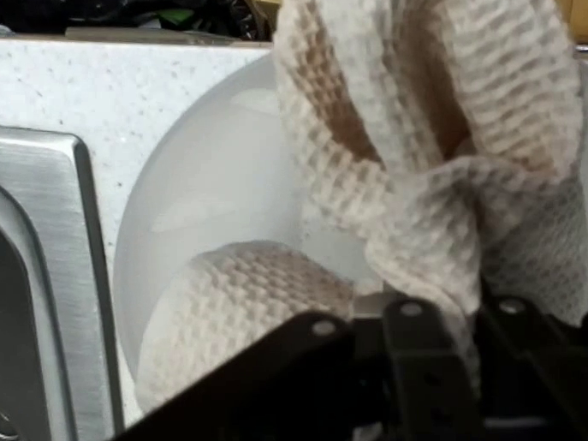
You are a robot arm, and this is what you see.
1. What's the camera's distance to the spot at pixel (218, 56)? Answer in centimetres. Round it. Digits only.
27
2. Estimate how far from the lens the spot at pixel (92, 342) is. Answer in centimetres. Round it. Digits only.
33
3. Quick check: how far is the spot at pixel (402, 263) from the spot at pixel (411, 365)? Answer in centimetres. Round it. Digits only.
5
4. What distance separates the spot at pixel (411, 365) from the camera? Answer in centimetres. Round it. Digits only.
10
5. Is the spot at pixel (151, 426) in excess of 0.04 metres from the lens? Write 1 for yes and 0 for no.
1
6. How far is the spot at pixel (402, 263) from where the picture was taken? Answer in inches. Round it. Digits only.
6
